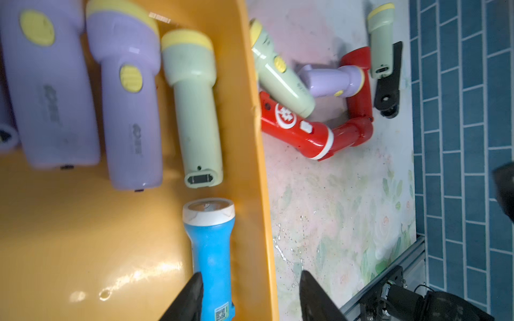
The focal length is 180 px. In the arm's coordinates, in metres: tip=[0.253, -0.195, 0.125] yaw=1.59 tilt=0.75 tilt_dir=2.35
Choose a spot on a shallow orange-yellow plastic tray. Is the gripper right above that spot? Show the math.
Shallow orange-yellow plastic tray: at (95, 245)
Going straight down, the gripper lands at: (206, 237)
Gap right in the image ≈ -0.076 m
Gap up in the image ≈ -0.004 m
Image right, in the arm's axes = (cos(yaw), sin(yaw)) = (cos(1.59), sin(1.59)) = (-0.019, 1.000)
Image up, in the arm's axes = (-sin(yaw), cos(yaw)) = (-1.000, -0.019)
Move = gap right × image right + gap up × image up = -0.076 × (-0.019, 1.000) + (-0.004) × (-1.000, -0.019) = (0.005, -0.076) m
Target = tip + move = (0.253, -0.195) + (0.005, -0.076) = (0.258, -0.271) m
Length of the move = √(0.005² + (-0.076)²) = 0.076 m
Lined up (within 0.02 m)? 0.076 ≥ 0.02, so no
